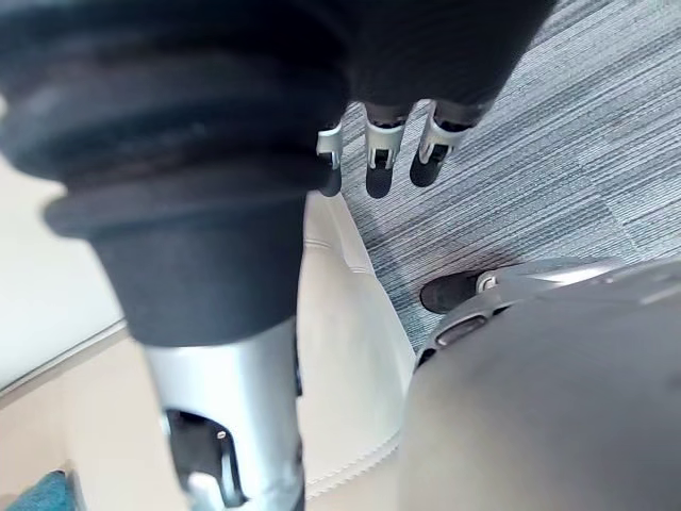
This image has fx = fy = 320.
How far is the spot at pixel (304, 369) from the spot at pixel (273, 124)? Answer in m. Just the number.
0.202
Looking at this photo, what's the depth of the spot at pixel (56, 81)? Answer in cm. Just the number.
4.2
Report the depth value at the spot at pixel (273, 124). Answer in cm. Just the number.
5.0
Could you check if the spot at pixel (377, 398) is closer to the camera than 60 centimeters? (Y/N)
Y
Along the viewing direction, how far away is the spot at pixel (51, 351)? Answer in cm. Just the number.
27.8
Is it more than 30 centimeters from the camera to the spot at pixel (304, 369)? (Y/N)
N
